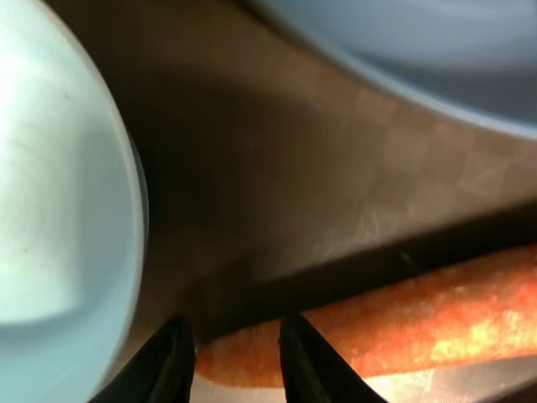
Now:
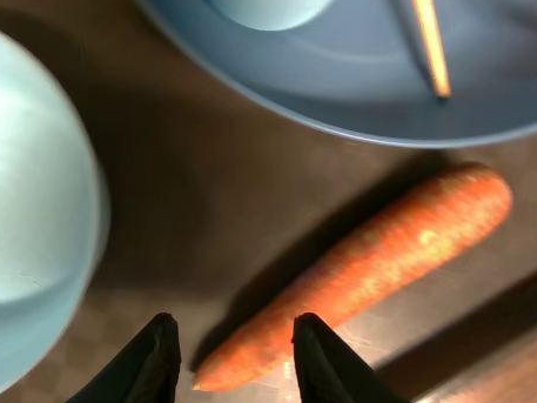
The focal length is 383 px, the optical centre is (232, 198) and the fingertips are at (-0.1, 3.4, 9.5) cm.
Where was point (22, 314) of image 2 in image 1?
[51, 335]
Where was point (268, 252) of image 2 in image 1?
[321, 257]
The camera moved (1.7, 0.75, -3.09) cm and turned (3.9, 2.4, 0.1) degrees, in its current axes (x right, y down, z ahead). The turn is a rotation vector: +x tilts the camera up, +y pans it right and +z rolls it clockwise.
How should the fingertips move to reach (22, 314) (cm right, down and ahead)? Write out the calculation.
In image 1: (51, 335)
Lens distortion: small
Without the rotation = (51, 335) rotated by (-3.9, -2.4, -0.1) degrees = (26, 369)
Parallax in y = 369 - 314 = 55 px
Pixels from centre = 369 - 198 = 171 px
Depth = (focal length * move down - pixels from centre * move ahead) / parallax = (383 * 0.75 - 171 * (-3.09)) / 55 = (287.25 - (-528.39)) / 55 = 815.64 / 55 = 14.8 cm
Right of the camera = (x - centre x) * depth / focal length = (22 - 232) * 14.8 / 383 = -8.1 cm
Down from the camera = (y - centre y) * depth / focal length = (314 - 198) * 14.8 / 383 = 4.5 cm
Offset = (right, down, depth) - fingertips = (-8.1, 4.5, 14.8) - (-0.1, 3.4, 9.5) = (-8.0, 1.1, 5.3) cm
Is that point where the fingertips would close? no
